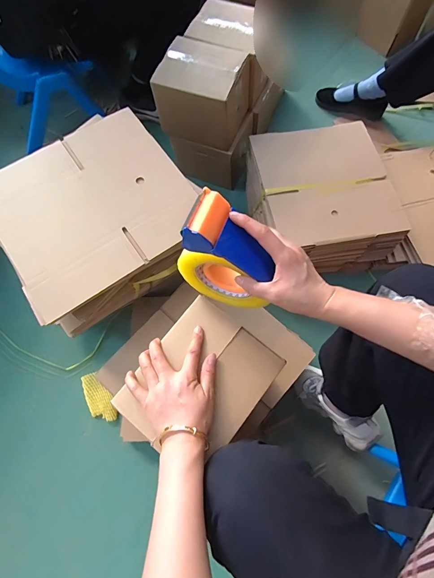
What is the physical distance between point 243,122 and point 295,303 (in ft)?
2.341

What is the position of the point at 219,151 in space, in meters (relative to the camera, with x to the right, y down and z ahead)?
(0.008, -0.369, 0.871)

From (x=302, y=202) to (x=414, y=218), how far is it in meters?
0.304

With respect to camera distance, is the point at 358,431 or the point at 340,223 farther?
the point at 340,223

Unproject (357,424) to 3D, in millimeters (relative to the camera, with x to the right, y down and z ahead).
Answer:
(277, 267, 642)

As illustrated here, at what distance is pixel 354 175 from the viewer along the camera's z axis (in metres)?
0.839

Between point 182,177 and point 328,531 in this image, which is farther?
point 182,177

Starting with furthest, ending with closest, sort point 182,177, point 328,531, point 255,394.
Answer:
point 182,177 → point 255,394 → point 328,531

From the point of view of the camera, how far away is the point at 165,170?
0.620 meters

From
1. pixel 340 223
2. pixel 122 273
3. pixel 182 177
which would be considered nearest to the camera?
pixel 122 273

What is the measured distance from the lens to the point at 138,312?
832 mm

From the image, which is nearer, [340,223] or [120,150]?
[120,150]

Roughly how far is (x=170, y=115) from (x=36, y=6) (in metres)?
0.363

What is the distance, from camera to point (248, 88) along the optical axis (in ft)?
2.741

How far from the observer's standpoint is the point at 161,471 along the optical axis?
360 millimetres

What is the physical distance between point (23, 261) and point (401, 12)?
4.659 ft

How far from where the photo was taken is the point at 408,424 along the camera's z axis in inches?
17.30

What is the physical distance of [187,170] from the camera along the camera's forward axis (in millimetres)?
950

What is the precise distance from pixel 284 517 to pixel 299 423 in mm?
472

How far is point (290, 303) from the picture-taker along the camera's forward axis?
36.4 cm

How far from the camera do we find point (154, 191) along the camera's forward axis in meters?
0.606

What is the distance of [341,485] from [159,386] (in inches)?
22.35

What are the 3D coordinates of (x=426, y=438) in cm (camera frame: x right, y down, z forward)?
(26.8, 19.2, 41.6)
